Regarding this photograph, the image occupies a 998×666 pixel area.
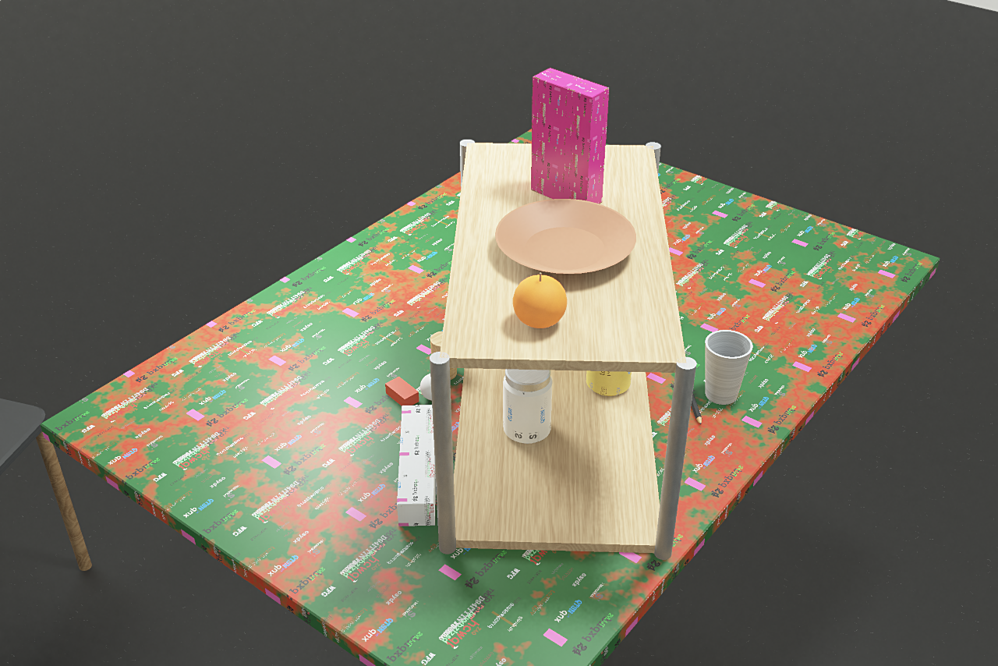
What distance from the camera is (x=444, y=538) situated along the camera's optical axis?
4.607 ft

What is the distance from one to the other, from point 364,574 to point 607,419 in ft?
1.378

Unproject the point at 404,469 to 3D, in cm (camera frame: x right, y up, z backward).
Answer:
(-12.4, -18.0, -148.4)

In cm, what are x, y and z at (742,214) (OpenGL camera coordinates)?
(44.8, 21.7, -207.9)

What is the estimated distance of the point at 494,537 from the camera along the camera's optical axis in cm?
142.3

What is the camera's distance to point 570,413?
1.613 metres

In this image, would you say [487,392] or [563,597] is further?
[487,392]

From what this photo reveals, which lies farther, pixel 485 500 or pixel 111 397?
pixel 111 397

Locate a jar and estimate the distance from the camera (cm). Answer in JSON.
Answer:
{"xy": [527, 405], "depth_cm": 151.3}

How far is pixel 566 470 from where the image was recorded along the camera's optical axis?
59.85 inches

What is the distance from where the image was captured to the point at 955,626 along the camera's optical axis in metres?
2.461

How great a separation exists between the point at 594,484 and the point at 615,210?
1.187 feet

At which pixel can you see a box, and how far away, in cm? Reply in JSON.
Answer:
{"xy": [416, 468], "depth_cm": 148.6}

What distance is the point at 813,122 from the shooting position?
14.458 feet

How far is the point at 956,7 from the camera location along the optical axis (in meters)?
5.377

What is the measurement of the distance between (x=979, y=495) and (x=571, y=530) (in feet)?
5.707

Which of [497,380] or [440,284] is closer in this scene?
[497,380]

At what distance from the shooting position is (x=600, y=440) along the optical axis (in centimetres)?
156.8

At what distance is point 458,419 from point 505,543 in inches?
10.08
